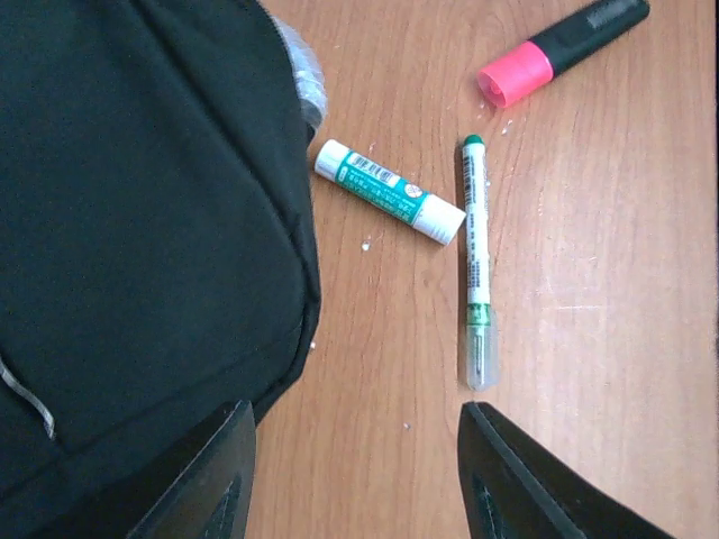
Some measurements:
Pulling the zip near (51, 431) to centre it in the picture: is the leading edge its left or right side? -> right
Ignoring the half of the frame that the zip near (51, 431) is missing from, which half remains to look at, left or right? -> left
